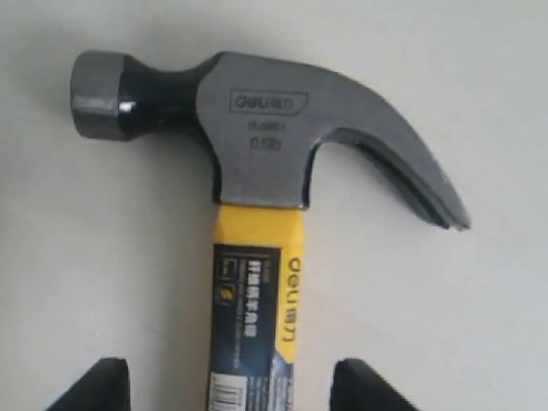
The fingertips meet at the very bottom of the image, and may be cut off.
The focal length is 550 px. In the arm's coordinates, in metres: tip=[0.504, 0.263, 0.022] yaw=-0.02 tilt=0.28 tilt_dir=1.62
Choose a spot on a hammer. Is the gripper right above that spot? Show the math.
Hammer: pixel (261, 114)
Where the gripper would land: (234, 371)
Error right in the image ~ 0.005 m
Error up in the image ~ 0.065 m
Image right, in the arm's axes = (cos(yaw), sin(yaw)) = (cos(-0.02), sin(-0.02)) = (1.000, -0.020)
Image up, in the arm's axes = (-sin(yaw), cos(yaw)) = (0.020, 1.000)
Move = error right * image right + error up * image up = 0.005 * (1.000, -0.020) + 0.065 * (0.020, 1.000) = (0.006, 0.065) m
Goal = tip + move = (0.504, 0.263) + (0.006, 0.065) = (0.510, 0.328) m
Distance to move = sqrt(0.006**2 + 0.065**2) = 0.065 m
Lined up (within 0.02 m)? 0.065 >= 0.02, so no
